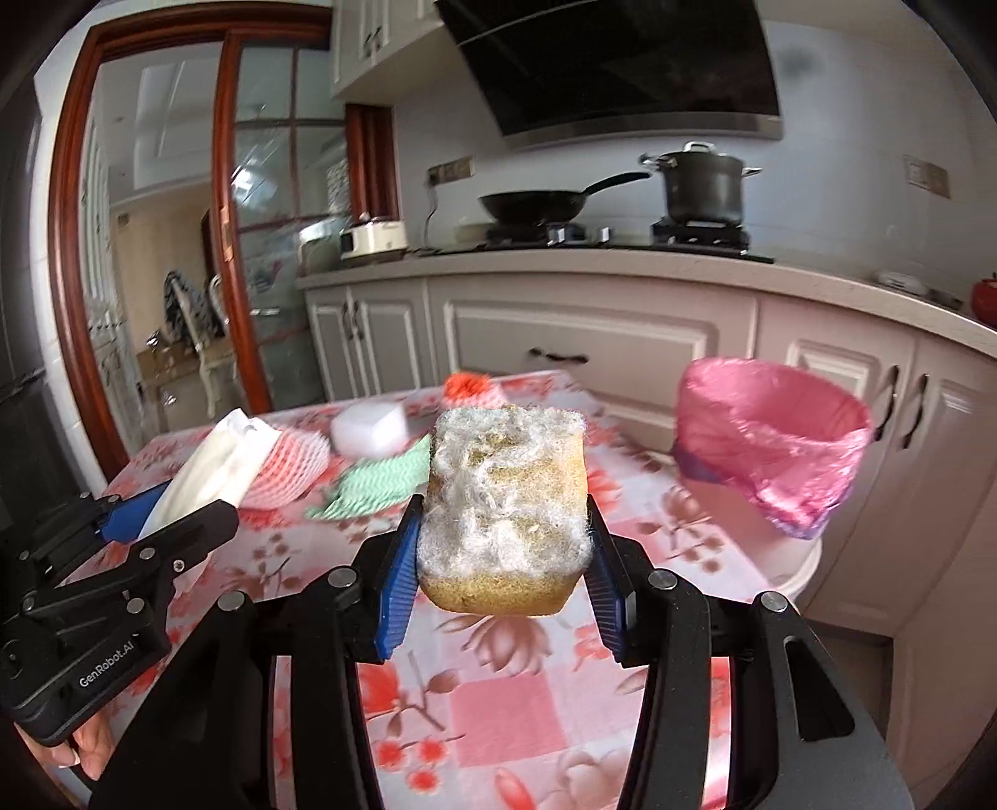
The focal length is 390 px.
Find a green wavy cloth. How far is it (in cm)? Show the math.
Position in the image: (368, 488)
Edges: (362, 461), (381, 510)
Size in pixels = sqrt((381 - 362)^2 + (510 - 461)^2) = 53 px
Physical size: about 4.7 cm
Distance from the camera = focal length * physical size / size in pixels = 390 * 4.7 / 53 = 34.6 cm
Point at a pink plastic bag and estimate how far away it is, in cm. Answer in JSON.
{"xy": [773, 431], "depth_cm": 27.1}
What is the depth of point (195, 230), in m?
3.89
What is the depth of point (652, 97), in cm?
73.1
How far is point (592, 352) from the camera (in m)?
0.72
